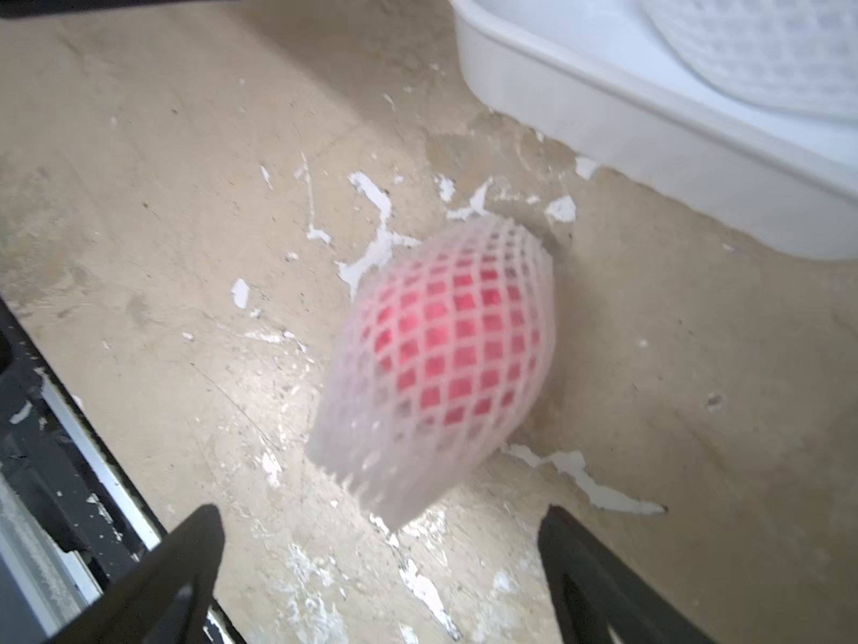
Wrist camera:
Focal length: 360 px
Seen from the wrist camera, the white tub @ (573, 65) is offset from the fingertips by 7.2 cm to the right.
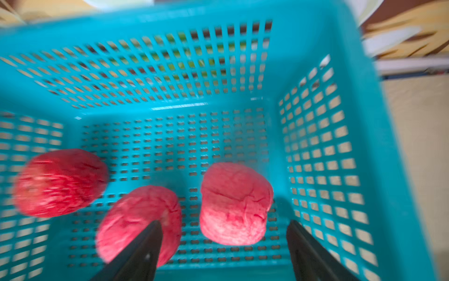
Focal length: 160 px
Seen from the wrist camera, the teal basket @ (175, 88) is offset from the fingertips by 6.0 cm to the left.
